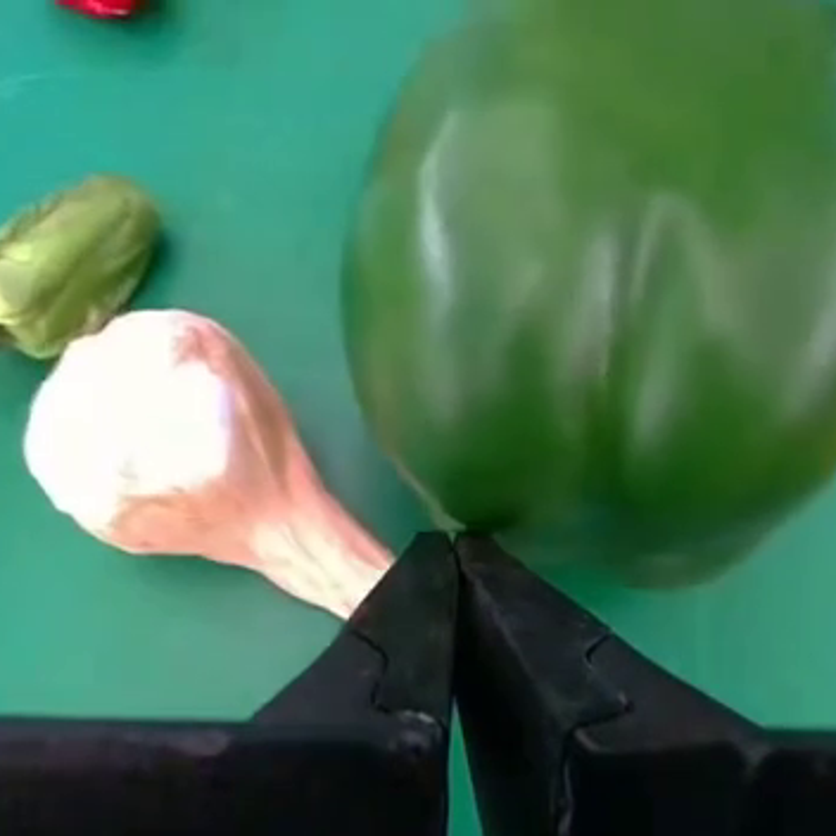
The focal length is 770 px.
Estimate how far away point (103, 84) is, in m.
0.183
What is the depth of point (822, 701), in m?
0.134
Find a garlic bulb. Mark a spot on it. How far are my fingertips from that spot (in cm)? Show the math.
Where the fingertips would meet: pixel (427, 569), depth ~ 11.0 cm
Garlic bulb: pixel (162, 447), depth ~ 11.6 cm
Forward = object depth - fingertip depth = 11.6 - 11.0 = 0.6 cm
Right of the fingertips ~ -3.9 cm
Down from the fingertips ~ -1.7 cm
Straight-line distance = sqrt(forward**2 + right**2 + down**2) = sqrt(0.6**2 + (-3.9)**2 + (-1.7)**2) = 4.3 cm
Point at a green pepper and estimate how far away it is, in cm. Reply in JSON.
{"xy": [642, 217], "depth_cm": 8.8}
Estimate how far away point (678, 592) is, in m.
0.141
